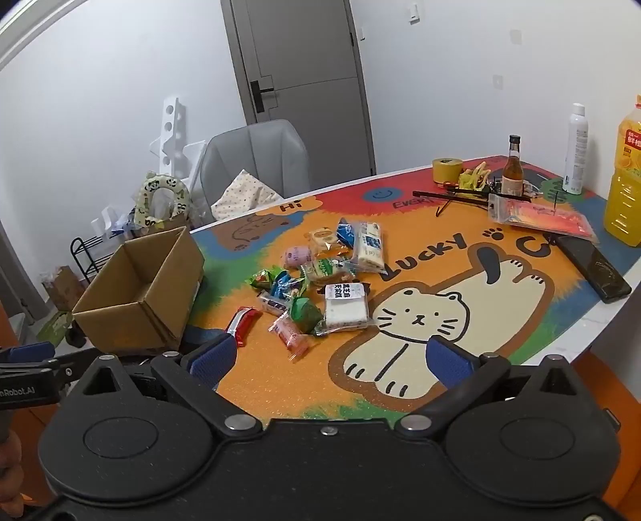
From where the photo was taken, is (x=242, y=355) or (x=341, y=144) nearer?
(x=242, y=355)

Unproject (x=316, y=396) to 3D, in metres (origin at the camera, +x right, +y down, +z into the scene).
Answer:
(-0.013, 0.138, 0.293)

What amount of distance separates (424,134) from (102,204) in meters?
2.297

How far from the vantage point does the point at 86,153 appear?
5.134ft

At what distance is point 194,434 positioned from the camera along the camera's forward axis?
4.9 cm

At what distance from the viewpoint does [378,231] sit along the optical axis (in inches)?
19.94

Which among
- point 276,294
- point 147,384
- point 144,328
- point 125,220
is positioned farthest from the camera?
point 125,220

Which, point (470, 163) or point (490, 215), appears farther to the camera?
point (470, 163)

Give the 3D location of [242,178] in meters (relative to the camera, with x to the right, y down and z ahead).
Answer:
(-0.367, -0.367, 1.199)

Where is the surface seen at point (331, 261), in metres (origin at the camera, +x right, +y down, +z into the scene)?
(0.003, -0.006, 0.459)

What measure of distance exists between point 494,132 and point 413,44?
679mm

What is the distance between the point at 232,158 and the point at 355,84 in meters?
1.262

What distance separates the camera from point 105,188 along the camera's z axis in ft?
5.739

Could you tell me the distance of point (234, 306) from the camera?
17.36 inches

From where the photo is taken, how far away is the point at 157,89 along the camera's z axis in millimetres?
1544

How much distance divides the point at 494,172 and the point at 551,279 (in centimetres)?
49.0

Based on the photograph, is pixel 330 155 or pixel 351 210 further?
pixel 330 155

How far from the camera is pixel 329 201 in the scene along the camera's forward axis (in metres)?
0.707

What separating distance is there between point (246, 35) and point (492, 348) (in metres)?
2.183

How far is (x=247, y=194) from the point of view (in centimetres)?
119.7

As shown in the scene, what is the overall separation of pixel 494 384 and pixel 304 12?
2.319 metres

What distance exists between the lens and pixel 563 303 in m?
0.319

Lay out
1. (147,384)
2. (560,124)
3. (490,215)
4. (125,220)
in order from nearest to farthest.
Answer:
1. (147,384)
2. (490,215)
3. (560,124)
4. (125,220)
